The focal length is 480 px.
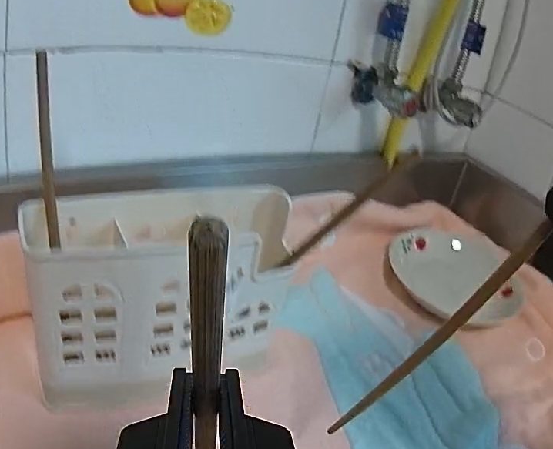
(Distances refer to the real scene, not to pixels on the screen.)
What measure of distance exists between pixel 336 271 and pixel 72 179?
31.5 centimetres

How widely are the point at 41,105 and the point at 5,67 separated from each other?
0.144 feet

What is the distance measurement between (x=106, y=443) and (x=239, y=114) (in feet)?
1.073

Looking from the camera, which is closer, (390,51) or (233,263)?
(233,263)

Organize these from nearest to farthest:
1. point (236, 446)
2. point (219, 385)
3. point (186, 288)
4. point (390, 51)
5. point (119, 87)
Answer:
point (236, 446)
point (219, 385)
point (186, 288)
point (119, 87)
point (390, 51)

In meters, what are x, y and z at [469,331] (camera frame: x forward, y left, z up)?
(0.503, -0.224, -0.116)

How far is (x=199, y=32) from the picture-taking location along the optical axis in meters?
0.397

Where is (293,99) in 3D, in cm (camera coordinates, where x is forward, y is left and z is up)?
(49.5, -2.1, 13.3)

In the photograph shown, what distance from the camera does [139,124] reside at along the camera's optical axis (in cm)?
41.1

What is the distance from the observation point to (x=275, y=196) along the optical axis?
0.368 metres

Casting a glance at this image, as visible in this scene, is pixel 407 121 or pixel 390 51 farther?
pixel 407 121

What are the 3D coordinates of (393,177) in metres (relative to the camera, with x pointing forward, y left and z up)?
(0.609, -0.155, 0.062)

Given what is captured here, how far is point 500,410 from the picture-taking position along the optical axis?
0.401 meters

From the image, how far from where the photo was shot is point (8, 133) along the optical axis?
343mm

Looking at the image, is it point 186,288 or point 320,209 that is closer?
point 186,288

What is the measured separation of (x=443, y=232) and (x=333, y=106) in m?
0.240

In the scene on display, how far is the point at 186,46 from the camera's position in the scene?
39.8 cm

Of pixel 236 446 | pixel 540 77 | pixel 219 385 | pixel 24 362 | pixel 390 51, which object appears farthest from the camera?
pixel 540 77

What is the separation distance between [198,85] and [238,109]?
0.175 ft

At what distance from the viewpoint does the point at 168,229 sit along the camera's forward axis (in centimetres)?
33.9

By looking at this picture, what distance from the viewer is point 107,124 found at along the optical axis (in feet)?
1.287

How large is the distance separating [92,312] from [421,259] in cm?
44.4

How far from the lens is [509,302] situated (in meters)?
0.535
